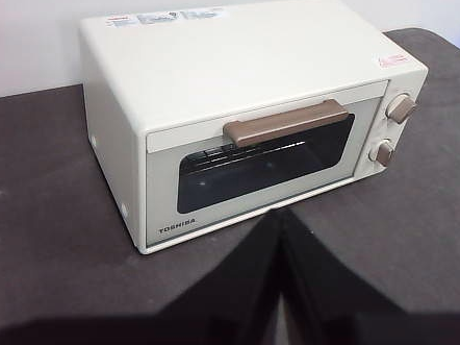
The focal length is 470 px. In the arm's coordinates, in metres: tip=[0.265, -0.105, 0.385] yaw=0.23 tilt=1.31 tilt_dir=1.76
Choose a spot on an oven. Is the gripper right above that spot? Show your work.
Oven: at (252, 123)
Going straight down, the gripper lands: below the image
Offset right in the image ≈ -0.003 m
Offset up in the image ≈ 0.293 m
Image right, in the arm's axes = (cos(yaw), sin(yaw)) = (cos(0.23), sin(0.23)) = (0.974, 0.228)
Image up, in the arm's axes = (-sin(yaw), cos(yaw)) = (-0.228, 0.974)
Move = offset right × image right + offset up × image up = -0.003 × (0.974, 0.228) + 0.293 × (-0.228, 0.974) = (-0.070, 0.285) m
Goal = tip + move = (0.265, -0.105) + (-0.070, 0.285) = (0.195, 0.180) m
Distance to move = √((-0.070)² + 0.285²) = 0.293 m
Lined up (within 0.02 m)? 0.293 ≥ 0.02, so no
